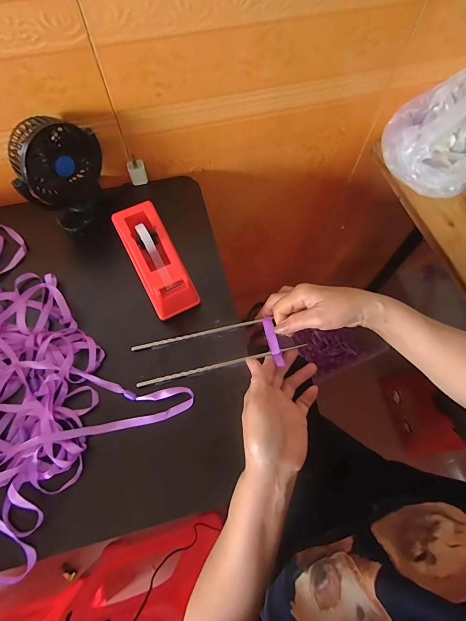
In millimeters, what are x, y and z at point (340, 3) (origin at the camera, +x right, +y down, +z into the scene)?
(140, -400, 418)

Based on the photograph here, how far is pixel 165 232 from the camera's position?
0.426 metres

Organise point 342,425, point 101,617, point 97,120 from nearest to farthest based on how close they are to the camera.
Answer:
point 97,120 < point 101,617 < point 342,425

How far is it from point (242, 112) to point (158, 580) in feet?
3.429

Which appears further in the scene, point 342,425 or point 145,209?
point 342,425

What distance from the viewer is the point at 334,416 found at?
112.3cm

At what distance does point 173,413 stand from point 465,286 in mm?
480

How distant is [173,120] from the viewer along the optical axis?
1.647ft

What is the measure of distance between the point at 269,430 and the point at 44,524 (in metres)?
0.263

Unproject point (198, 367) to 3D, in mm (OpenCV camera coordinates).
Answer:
(-45, 74, 418)

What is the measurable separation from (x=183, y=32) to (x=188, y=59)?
32mm

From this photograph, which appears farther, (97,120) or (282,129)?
(282,129)

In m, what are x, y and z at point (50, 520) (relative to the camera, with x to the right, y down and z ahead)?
(-0.198, 0.228, 0.349)

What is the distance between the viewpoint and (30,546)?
1.094ft

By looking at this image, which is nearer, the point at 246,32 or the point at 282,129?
the point at 246,32

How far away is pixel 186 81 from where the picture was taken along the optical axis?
0.452 m

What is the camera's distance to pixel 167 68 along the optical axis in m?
0.429

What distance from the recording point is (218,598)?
321mm

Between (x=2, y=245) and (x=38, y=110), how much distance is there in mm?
205

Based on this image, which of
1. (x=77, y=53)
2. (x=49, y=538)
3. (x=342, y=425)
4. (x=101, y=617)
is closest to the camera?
(x=49, y=538)

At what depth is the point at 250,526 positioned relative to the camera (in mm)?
324

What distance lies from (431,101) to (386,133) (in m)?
0.085

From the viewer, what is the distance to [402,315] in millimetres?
373
